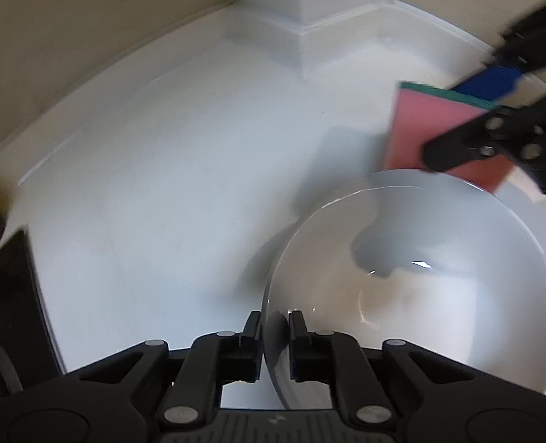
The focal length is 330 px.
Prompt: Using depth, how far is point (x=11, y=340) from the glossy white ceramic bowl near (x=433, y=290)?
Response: 378 millimeters

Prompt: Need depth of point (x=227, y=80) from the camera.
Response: 367 millimeters

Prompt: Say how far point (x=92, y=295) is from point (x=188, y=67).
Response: 309 millimeters

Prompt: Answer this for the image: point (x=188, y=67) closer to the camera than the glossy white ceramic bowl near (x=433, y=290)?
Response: no

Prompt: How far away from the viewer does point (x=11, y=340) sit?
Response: 240 millimeters

